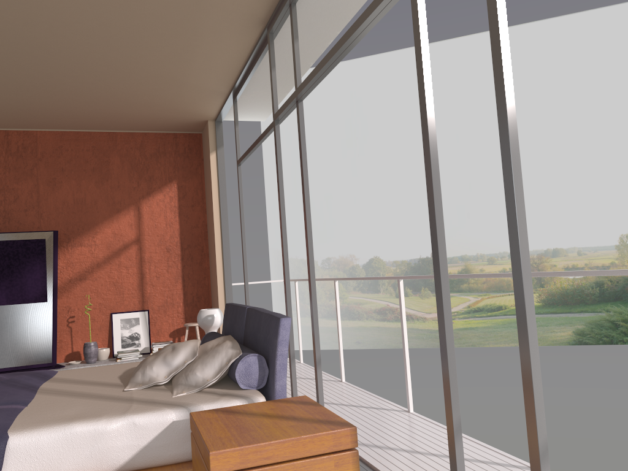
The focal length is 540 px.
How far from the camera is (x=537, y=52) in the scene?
21388mm

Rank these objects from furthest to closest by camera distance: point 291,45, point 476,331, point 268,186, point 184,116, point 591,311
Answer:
1. point 268,186
2. point 476,331
3. point 591,311
4. point 184,116
5. point 291,45

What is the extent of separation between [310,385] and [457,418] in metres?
3.27

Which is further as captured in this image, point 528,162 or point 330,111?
point 330,111

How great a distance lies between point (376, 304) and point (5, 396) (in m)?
20.8

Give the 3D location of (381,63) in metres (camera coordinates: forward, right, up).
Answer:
(23.60, 2.91, 7.46)

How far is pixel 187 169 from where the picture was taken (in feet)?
24.0

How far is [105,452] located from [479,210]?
69.0ft

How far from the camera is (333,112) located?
2428cm

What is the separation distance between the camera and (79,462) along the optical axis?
2.40m

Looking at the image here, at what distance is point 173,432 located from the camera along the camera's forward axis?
2.54 meters

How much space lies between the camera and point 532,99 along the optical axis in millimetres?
21397

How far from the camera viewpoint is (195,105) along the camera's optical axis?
20.5ft

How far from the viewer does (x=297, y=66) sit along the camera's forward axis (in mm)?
3859

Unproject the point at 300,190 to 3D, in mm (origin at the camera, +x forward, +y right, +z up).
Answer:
(24719, -627, 2049)

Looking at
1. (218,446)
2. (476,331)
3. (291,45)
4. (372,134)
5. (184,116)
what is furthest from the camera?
(372,134)

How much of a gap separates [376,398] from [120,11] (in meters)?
3.60

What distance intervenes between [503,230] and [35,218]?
18.5 metres

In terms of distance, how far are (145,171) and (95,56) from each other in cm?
253

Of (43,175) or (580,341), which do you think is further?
(580,341)

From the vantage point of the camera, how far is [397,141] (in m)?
23.2

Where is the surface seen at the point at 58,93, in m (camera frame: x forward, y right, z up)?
(5.56, -2.61, 1.45)

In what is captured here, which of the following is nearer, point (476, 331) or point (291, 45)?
point (291, 45)
